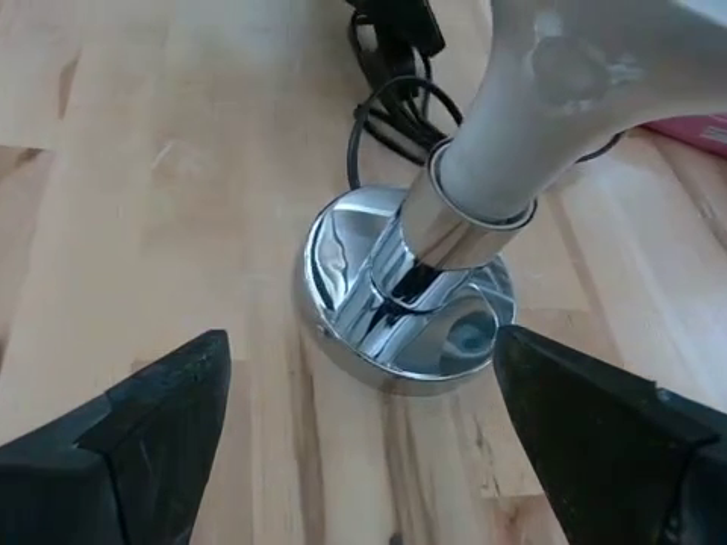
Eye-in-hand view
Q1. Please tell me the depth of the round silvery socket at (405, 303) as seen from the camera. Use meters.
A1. ~0.196 m

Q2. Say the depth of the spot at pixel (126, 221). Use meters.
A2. ~0.206 m

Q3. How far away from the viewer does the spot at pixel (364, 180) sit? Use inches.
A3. ~10.3 in

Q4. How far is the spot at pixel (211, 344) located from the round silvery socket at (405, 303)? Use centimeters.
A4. ~11.4 cm

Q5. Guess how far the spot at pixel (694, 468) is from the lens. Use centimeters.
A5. ~6.1 cm

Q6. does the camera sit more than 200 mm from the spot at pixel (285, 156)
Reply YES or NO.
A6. YES

